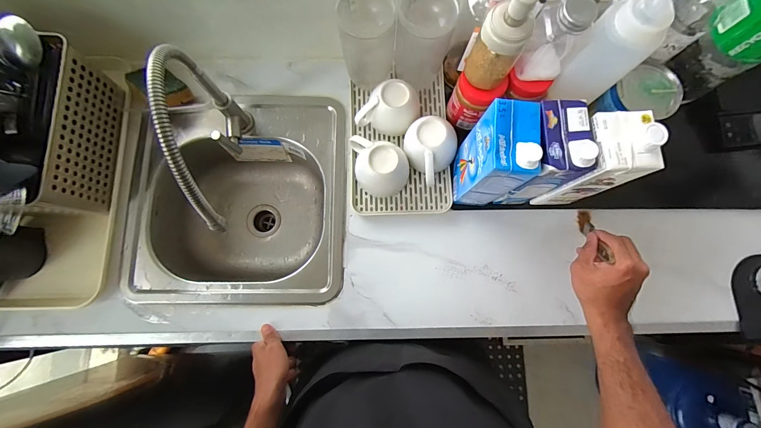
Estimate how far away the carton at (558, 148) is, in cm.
49.6
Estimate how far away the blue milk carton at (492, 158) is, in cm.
50.3
